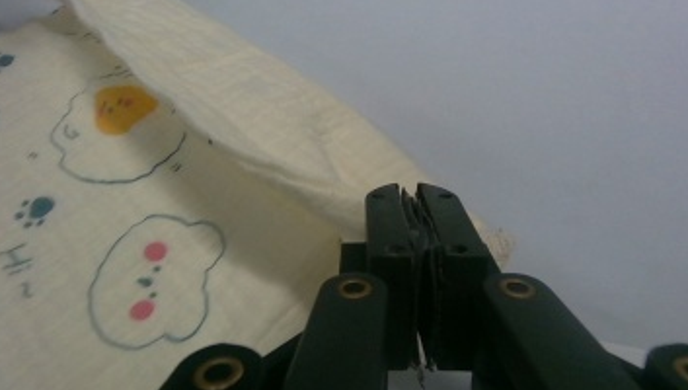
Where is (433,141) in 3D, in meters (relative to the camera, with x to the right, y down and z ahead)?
(0.043, -0.025, 0.198)

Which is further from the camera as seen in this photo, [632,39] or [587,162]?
[632,39]

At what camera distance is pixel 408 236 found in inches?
3.29

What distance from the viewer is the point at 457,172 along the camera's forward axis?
187 mm

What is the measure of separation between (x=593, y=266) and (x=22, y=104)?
28.5cm

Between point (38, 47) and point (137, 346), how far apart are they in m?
0.203

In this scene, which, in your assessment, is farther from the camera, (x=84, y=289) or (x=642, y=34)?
(x=642, y=34)

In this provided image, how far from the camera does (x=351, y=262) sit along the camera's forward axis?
85 mm

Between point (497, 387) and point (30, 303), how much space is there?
0.173 meters

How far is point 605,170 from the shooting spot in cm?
18.2

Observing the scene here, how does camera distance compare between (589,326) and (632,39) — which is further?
(632,39)

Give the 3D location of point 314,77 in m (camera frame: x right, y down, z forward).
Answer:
(-0.015, -0.064, 0.230)

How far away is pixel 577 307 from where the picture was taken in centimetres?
15.0

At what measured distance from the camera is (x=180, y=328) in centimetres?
15.5

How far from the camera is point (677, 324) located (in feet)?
0.473

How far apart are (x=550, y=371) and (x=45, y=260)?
0.624ft

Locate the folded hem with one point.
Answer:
[254, 125]

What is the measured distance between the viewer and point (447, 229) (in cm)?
8.5
